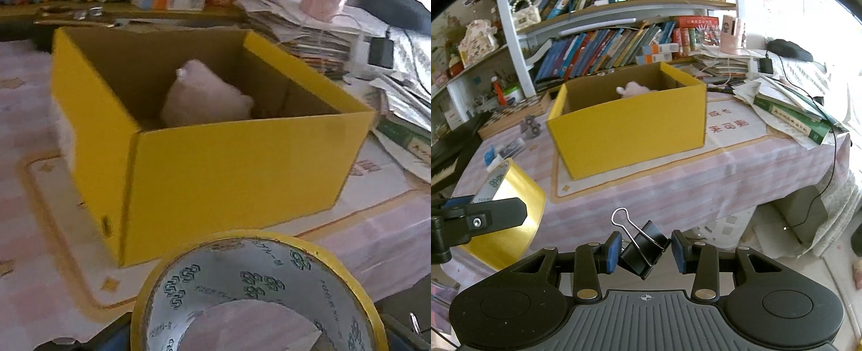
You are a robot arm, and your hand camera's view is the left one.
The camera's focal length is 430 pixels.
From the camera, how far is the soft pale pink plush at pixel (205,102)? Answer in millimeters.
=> 444 millimeters
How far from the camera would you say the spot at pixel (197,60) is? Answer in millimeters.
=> 464 millimeters
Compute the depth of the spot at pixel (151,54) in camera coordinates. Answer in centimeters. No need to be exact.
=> 45 centimeters
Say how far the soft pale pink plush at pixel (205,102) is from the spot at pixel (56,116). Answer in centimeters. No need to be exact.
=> 15 centimeters
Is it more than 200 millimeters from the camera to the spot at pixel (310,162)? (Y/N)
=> Y
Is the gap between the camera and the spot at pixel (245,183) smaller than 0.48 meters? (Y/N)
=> Y
